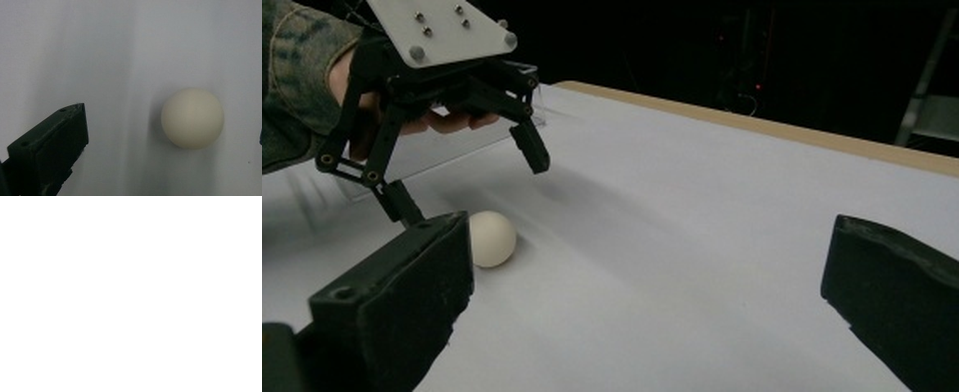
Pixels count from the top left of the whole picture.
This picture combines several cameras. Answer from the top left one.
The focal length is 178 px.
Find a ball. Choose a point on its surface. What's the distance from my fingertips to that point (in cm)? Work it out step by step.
Where the fingertips would meet: at (173, 109), depth ≈ 11.4 cm
Ball: at (193, 118), depth ≈ 10.2 cm
Forward = object depth − fingertip depth = 10.2 − 11.4 = -1.2 cm
Right of the fingertips ≈ 1.0 cm
Down from the fingertips ≈ 0.4 cm
Straight-line distance = √(forward² + right² + down²) = √((-1.2)² + 1.0² + 0.4²) = 1.6 cm
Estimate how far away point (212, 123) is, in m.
0.104
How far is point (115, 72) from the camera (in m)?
0.148
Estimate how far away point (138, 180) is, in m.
0.137
